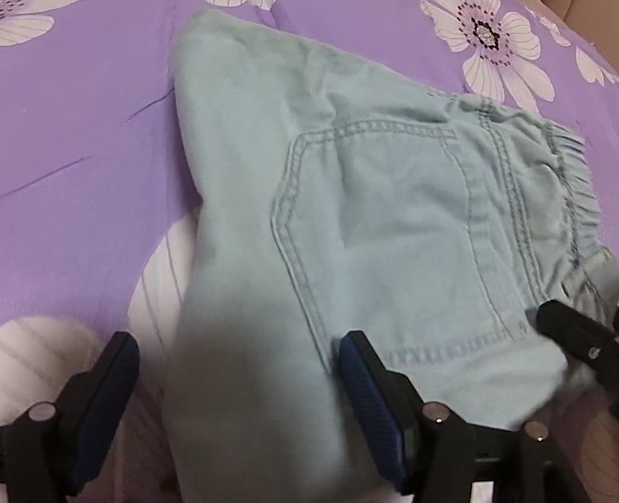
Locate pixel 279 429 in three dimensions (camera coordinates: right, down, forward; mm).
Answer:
(-7, 49, 94)

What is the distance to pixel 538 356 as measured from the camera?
129 millimetres

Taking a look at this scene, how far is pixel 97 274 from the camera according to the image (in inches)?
4.81

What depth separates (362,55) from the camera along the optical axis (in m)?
0.269

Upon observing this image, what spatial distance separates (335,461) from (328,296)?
0.166 ft

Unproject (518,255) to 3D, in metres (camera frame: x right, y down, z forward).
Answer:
(0.100, 0.002, 0.155)

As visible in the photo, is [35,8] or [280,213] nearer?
[280,213]

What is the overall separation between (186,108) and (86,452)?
115 mm

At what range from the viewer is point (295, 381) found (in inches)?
3.92

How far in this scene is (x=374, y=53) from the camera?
0.905 ft

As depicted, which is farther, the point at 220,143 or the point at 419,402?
the point at 220,143

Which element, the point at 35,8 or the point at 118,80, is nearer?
the point at 118,80

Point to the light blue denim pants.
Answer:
(361, 213)

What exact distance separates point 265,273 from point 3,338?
9.8cm

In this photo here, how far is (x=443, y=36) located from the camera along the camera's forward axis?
1.060 feet

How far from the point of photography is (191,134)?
4.73 inches

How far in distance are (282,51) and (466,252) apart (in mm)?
116

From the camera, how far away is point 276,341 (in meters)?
0.102
